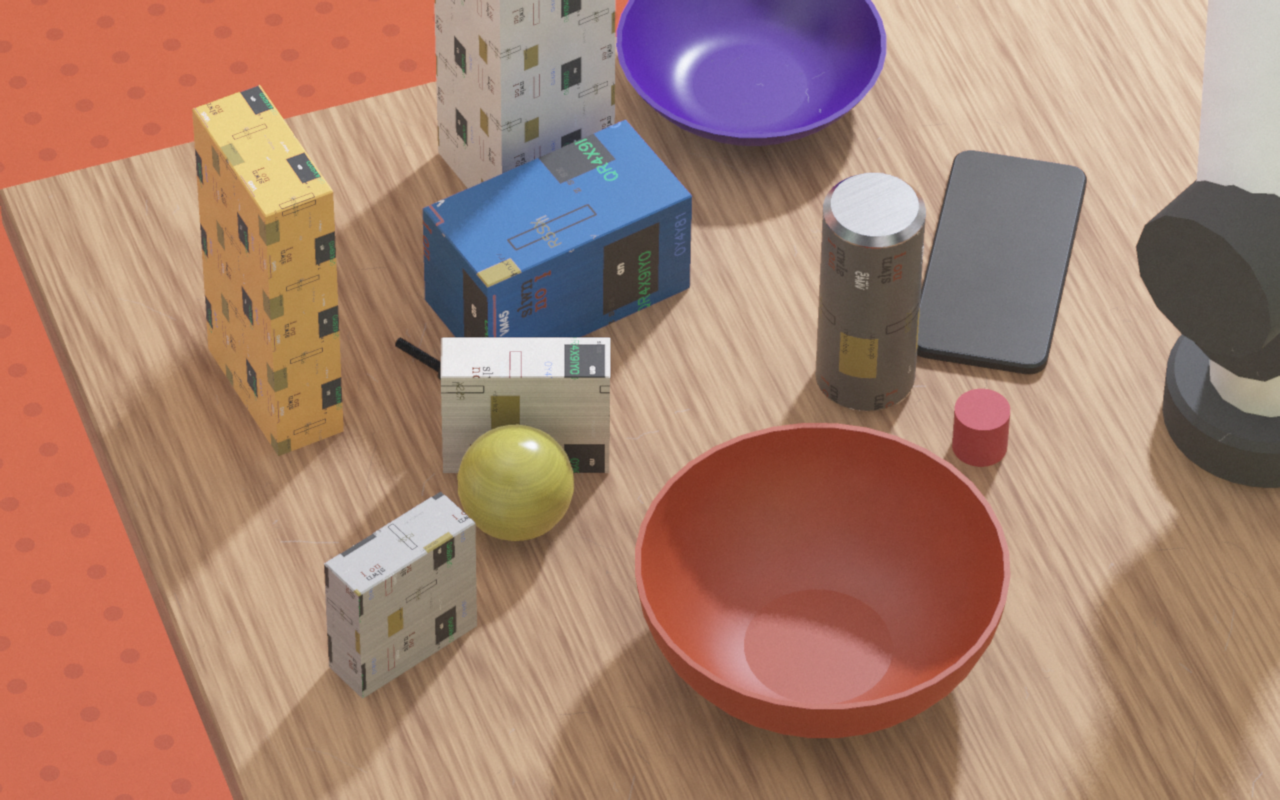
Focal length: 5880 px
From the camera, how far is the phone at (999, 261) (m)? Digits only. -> 3.16
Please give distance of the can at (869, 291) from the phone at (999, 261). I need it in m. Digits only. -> 0.16
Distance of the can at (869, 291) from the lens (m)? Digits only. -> 3.03
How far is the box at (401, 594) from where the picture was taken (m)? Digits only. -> 2.93
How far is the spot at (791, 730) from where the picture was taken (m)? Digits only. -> 2.90
